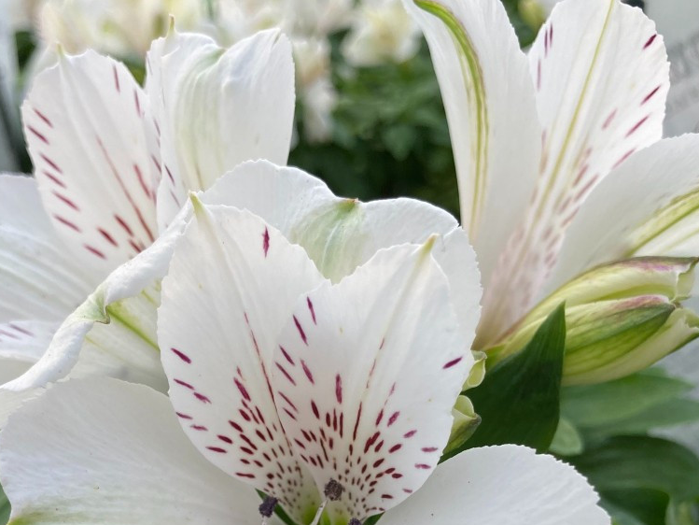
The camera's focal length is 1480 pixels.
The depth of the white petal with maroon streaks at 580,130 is 8 inches.
